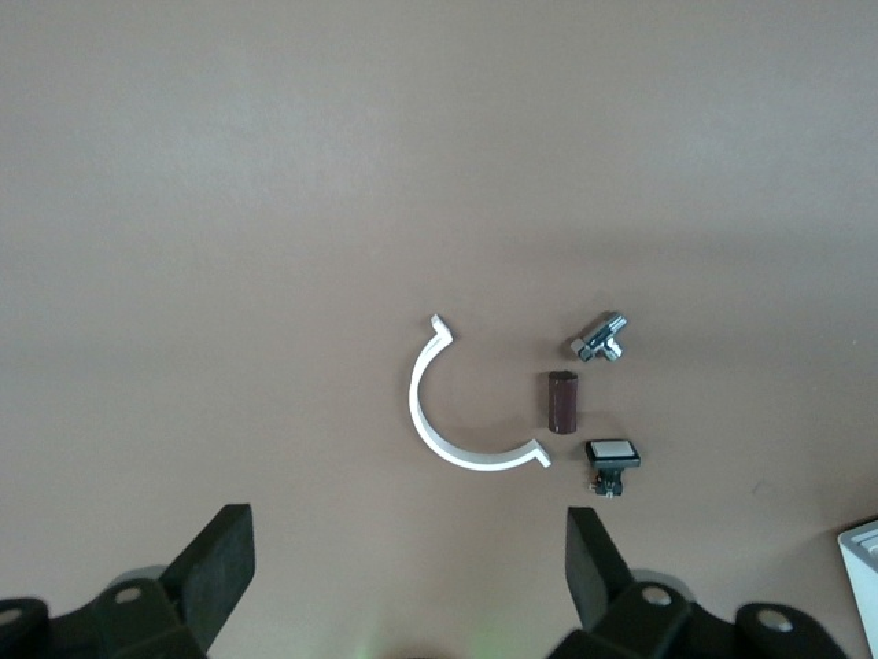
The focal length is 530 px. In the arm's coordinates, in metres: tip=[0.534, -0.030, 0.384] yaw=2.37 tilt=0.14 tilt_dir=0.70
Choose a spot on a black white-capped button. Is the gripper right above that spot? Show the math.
Black white-capped button: pixel (611, 460)
Going straight down, the gripper lands at: (438, 311)
Error right in the picture ≈ 0.179 m
Error up in the picture ≈ -0.157 m
Picture right, in the arm's axes = (cos(yaw), sin(yaw)) = (cos(2.37), sin(2.37)) = (-0.717, 0.697)
Picture up, in the arm's axes = (-sin(yaw), cos(yaw)) = (-0.697, -0.717)
Move = error right × picture right + error up × picture up = 0.179 × (-0.717, 0.697) + (-0.157) × (-0.697, -0.717) = (-0.019, 0.237) m
Goal = tip + move = (0.534, -0.030) + (-0.019, 0.237) = (0.515, 0.207) m
Distance to move = √((-0.019)² + 0.237²) = 0.238 m
Lined up (within 0.02 m)? 0.238 ≥ 0.02, so no
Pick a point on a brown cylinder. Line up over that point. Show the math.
Brown cylinder: pixel (561, 402)
Going straight down, the gripper lands at: (438, 311)
Error right in the picture ≈ 0.125 m
Error up in the picture ≈ -0.093 m
Picture right, in the arm's axes = (cos(yaw), sin(yaw)) = (cos(2.37), sin(2.37)) = (-0.717, 0.697)
Picture up, in the arm's axes = (-sin(yaw), cos(yaw)) = (-0.697, -0.717)
Move = error right × picture right + error up × picture up = 0.125 × (-0.717, 0.697) + (-0.093) × (-0.697, -0.717) = (-0.025, 0.154) m
Goal = tip + move = (0.534, -0.030) + (-0.025, 0.154) = (0.509, 0.124) m
Distance to move = √((-0.025)² + 0.154²) = 0.156 m
Lined up to begin with (within 0.02 m)? 0.156 ≥ 0.02, so no
